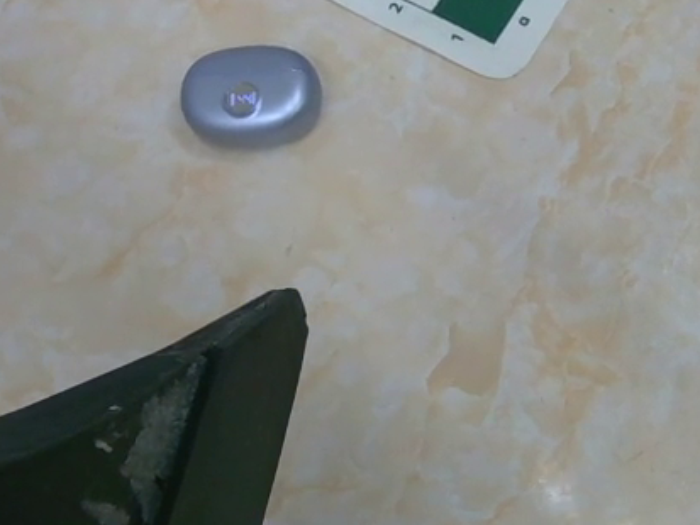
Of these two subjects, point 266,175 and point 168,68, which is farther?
point 168,68

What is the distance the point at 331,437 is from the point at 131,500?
23.2cm

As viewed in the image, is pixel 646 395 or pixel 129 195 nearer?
pixel 646 395

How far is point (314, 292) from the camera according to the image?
33.9cm

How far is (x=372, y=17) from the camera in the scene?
0.37 meters

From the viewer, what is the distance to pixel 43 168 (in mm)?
385

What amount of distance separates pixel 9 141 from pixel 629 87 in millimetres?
303

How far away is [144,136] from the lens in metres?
0.38

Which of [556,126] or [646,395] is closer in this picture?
[646,395]

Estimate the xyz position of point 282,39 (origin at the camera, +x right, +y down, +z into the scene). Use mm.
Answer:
(-33, -113, 380)

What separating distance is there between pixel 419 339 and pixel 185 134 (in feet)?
0.50

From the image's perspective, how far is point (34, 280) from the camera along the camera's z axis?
0.37 meters

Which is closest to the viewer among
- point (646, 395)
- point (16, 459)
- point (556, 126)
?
point (16, 459)

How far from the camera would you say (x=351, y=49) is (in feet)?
1.21

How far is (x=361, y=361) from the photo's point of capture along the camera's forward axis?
0.33 m

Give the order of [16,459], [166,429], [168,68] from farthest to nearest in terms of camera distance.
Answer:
[168,68]
[166,429]
[16,459]

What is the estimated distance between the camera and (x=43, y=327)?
0.36 meters

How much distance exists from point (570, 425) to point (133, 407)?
0.24 metres

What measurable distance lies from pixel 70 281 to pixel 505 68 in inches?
8.85

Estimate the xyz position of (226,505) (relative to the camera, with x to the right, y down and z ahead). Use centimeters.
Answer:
(-1.8, 3.7, 12.1)

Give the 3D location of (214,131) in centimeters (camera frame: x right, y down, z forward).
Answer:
(-5.9, -6.0, 34.8)

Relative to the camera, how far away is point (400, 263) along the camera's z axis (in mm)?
335

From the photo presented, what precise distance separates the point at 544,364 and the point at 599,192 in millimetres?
84
